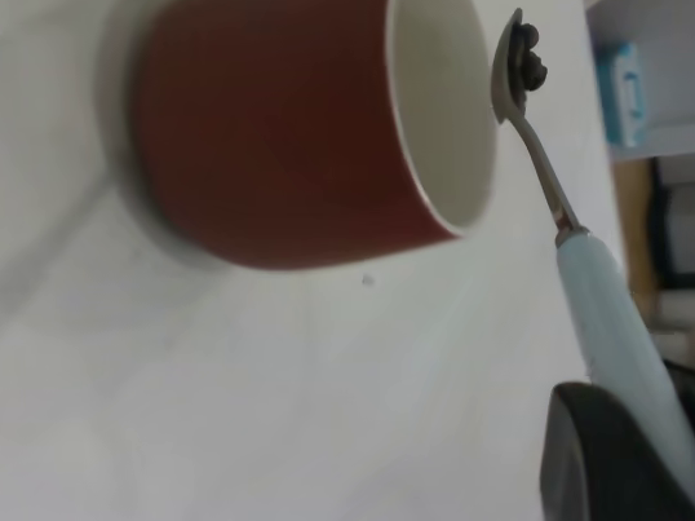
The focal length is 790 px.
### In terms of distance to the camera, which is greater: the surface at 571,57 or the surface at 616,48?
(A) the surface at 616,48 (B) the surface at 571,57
(A) the surface at 616,48

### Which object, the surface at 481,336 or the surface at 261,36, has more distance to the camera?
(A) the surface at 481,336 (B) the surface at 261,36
(A) the surface at 481,336

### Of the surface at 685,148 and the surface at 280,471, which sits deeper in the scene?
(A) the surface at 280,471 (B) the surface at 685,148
(B) the surface at 685,148

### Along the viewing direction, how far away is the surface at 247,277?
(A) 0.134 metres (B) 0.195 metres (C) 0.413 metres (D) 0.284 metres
(D) 0.284 metres

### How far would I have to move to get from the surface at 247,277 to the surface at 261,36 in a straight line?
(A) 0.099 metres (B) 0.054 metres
(A) 0.099 metres

